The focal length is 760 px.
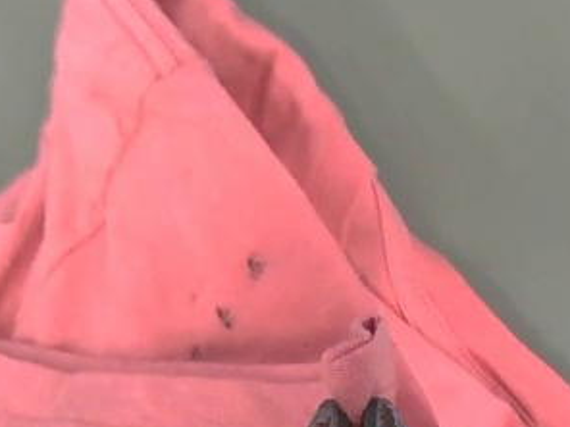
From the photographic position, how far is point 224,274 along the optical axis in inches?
9.08

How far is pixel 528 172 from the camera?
0.250 meters

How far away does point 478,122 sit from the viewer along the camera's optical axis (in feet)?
0.834

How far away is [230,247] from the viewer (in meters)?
0.228

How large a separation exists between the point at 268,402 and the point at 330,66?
116mm

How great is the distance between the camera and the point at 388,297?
24.2 cm

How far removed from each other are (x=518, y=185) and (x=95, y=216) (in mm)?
137

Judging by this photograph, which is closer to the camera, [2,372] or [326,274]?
[326,274]

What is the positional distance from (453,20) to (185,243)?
0.117 metres

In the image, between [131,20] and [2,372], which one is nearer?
[131,20]

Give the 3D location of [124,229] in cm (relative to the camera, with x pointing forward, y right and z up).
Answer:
(23.7, -4.8, -0.6)

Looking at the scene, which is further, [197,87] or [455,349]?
[455,349]

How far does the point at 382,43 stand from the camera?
0.858ft

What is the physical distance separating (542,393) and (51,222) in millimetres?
168

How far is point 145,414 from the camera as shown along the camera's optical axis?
0.761ft

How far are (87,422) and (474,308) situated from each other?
0.129 meters

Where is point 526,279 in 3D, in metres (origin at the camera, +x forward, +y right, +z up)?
(0.247, 0.082, -0.022)

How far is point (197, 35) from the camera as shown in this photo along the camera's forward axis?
25.3 cm

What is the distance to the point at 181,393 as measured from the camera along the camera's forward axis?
0.229 meters

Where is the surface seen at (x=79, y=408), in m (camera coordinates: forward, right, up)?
(0.239, -0.064, -0.061)

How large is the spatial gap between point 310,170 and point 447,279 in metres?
0.058
